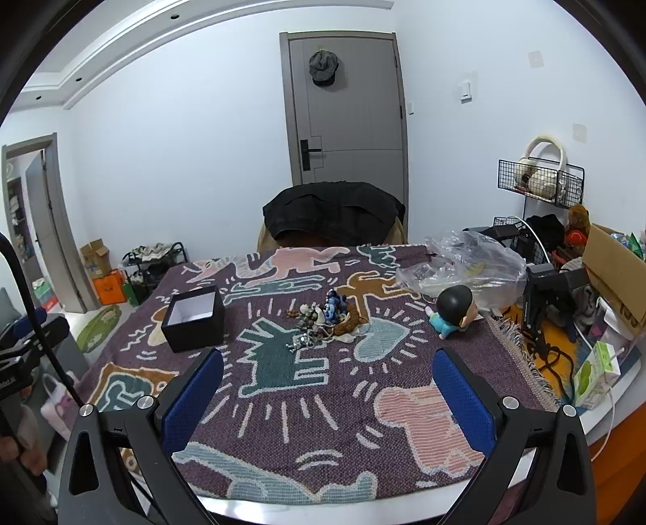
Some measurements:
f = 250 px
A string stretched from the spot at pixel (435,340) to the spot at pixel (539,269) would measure 238 millimeters.
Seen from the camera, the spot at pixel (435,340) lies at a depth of 364 millimeters.
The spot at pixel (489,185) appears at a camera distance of 834 millimeters.
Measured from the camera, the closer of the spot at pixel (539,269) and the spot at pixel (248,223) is the spot at pixel (539,269).
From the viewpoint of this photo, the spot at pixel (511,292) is 333 millimeters away.
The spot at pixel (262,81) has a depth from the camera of 1347 millimeters.
